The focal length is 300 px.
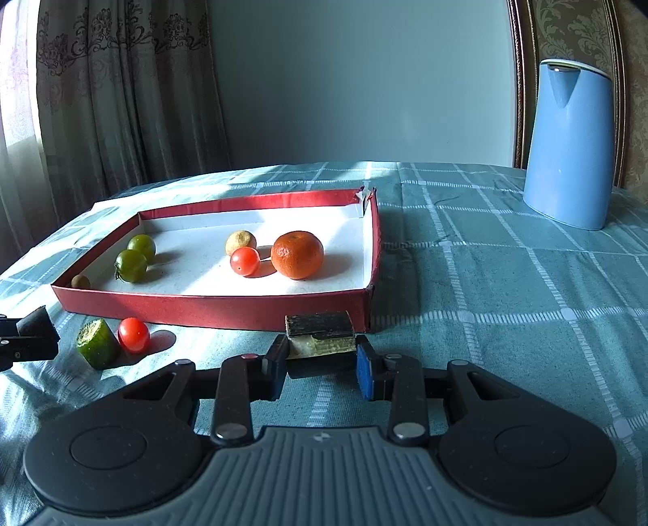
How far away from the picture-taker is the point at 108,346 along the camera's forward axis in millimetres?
177

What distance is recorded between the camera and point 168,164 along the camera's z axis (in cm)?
101.3

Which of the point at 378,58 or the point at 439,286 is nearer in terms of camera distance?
the point at 439,286

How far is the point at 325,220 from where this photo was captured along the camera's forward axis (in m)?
0.343

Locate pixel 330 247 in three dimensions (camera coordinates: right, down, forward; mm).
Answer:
(10, -22, 294)

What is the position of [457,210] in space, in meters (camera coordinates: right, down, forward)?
(0.173, -0.076, 0.353)

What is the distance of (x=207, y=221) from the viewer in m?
0.365

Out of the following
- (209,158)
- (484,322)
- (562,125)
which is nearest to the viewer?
(484,322)

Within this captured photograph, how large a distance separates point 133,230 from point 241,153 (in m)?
1.063

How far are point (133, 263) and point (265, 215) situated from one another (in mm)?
163

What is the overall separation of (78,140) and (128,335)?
998 mm

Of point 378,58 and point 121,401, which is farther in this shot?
point 378,58

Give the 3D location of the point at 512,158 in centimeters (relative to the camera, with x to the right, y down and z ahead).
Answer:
(60.1, -35.1, 76.7)

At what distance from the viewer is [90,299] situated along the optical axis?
211 mm

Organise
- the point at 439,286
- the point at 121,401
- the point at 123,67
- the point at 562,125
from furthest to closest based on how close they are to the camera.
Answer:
1. the point at 123,67
2. the point at 562,125
3. the point at 439,286
4. the point at 121,401

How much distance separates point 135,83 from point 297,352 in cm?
120.4

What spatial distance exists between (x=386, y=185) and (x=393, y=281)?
254 mm

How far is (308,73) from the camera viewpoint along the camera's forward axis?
988mm

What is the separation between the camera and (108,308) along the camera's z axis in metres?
0.214

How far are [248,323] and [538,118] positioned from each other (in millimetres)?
459

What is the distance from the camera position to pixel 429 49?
77.1 centimetres

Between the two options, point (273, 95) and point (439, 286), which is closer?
point (439, 286)

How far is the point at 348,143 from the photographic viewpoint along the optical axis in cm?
107.9
